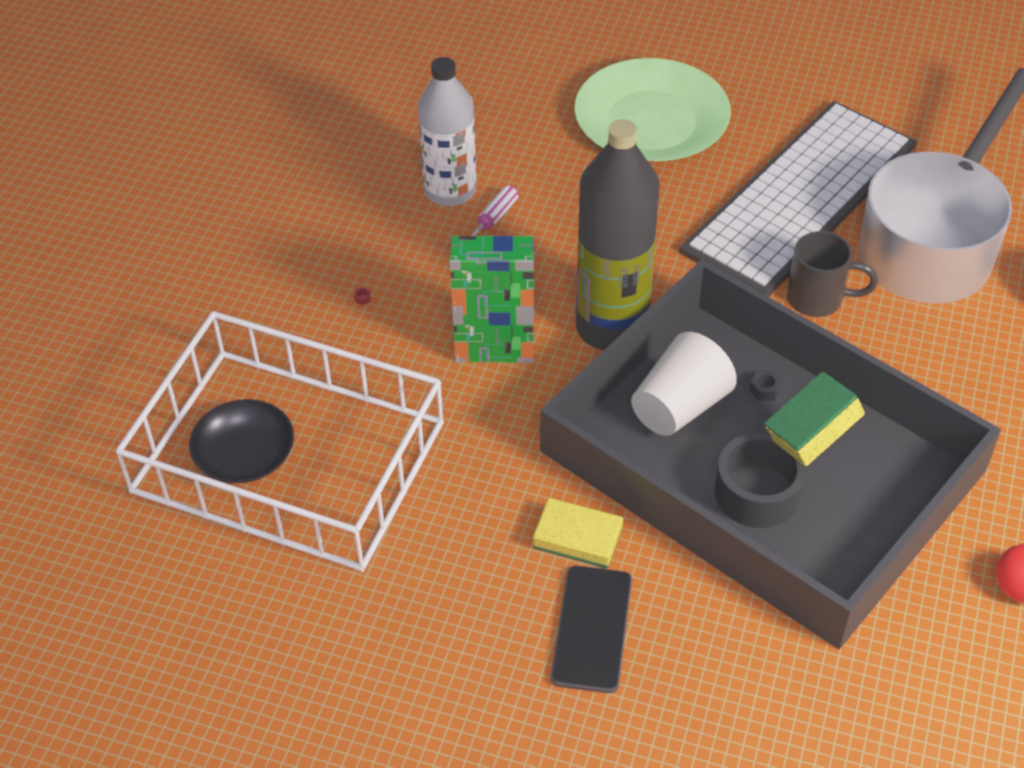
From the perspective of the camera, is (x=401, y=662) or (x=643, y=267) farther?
(x=643, y=267)

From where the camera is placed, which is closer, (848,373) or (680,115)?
(848,373)

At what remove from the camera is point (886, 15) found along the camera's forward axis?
232.1 centimetres

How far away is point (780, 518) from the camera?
1744 mm

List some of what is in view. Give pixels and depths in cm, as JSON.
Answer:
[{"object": "plate", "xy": [657, 106], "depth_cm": 219.3}, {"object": "screwdriver", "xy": [497, 208], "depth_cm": 204.6}]

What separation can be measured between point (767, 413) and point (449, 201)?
51.1cm

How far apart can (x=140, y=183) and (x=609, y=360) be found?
2.312 feet

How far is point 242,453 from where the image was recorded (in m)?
1.822

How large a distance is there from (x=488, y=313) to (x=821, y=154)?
554 millimetres

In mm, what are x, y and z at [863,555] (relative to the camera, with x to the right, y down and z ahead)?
(377, 184, 1727)

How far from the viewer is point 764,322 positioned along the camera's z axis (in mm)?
1890

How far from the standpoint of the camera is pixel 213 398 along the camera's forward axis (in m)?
1.879

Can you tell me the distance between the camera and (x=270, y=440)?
1.833 m

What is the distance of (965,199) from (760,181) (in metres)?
0.257

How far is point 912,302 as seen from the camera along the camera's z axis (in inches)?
77.31

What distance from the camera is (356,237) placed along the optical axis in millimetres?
2045

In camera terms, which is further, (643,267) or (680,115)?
(680,115)

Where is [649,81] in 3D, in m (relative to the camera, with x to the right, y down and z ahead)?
(0.189, -0.417, 2.219)
